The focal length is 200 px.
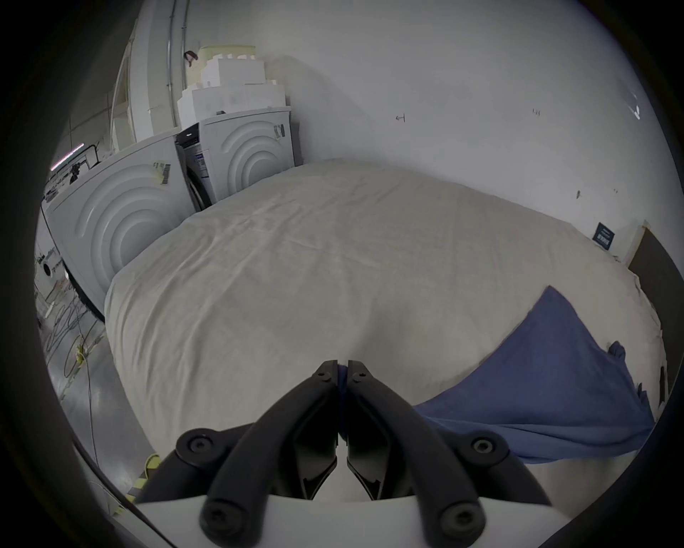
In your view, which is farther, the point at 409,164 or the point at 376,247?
the point at 409,164

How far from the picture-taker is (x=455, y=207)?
525 mm

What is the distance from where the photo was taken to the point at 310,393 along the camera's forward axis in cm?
7.5

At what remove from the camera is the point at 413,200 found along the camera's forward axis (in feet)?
1.810

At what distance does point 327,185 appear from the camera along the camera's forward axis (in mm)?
643

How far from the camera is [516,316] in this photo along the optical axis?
241 millimetres

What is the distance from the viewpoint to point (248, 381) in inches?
7.78

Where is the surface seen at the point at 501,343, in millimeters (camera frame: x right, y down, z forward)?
(221, 96, 213)

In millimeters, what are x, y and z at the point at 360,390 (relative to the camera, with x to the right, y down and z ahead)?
(7, 50, 77)

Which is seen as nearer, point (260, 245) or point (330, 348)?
point (330, 348)

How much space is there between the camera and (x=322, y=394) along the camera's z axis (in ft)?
0.251

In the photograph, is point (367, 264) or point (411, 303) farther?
point (367, 264)

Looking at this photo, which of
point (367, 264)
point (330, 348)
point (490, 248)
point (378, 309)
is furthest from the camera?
point (490, 248)

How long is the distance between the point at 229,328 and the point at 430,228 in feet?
1.430

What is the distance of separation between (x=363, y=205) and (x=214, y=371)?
1.588 feet

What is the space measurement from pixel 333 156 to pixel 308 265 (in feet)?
3.257

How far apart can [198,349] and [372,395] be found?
0.862ft

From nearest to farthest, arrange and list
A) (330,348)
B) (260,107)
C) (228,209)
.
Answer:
(330,348)
(228,209)
(260,107)

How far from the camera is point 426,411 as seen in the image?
0.167m

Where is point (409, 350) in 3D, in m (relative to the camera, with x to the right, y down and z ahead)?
(0.081, 0.092, 0.225)

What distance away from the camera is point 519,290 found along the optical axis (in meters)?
0.276

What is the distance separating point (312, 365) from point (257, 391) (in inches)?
2.86

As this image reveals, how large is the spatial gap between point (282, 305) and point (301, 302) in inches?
1.10
